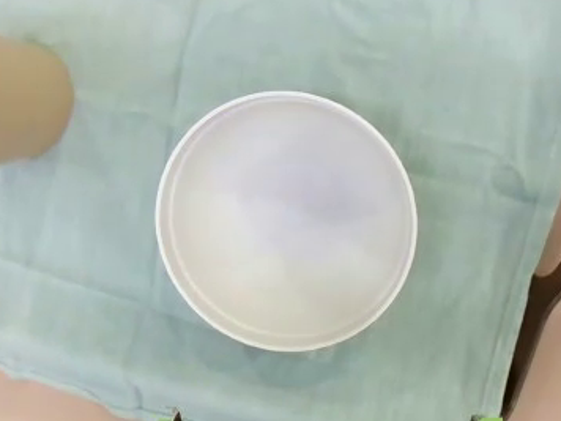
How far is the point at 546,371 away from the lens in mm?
288

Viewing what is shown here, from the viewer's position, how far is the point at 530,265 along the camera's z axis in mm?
270

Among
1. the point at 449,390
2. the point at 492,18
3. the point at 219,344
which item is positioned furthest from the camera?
the point at 219,344

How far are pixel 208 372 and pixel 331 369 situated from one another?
0.068 meters

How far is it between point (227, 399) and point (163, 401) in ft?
0.160

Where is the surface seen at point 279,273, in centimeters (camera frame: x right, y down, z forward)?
(-0.1, 3.3, 29.7)

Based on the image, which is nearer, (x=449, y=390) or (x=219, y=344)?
(x=449, y=390)

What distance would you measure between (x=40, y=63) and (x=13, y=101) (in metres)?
0.036

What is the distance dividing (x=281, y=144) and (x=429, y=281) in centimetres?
10.3

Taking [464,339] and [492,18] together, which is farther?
[464,339]

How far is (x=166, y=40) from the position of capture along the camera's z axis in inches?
11.55

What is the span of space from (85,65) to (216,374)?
188 millimetres

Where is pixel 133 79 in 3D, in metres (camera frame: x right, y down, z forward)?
(-0.080, -0.072, 0.300)

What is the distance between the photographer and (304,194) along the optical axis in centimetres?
28.9

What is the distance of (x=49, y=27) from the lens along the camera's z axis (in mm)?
304

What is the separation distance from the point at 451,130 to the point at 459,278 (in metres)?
0.076

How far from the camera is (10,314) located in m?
0.323

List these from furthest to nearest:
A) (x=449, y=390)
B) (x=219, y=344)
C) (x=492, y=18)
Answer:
(x=219, y=344), (x=449, y=390), (x=492, y=18)

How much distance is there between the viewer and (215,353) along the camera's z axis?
31.1 centimetres

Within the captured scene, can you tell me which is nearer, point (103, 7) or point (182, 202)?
point (182, 202)

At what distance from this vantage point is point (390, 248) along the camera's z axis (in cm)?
28.3

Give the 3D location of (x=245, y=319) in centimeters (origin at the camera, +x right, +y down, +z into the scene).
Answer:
(-1.7, 5.1, 26.7)

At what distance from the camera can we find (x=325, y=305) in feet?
0.951
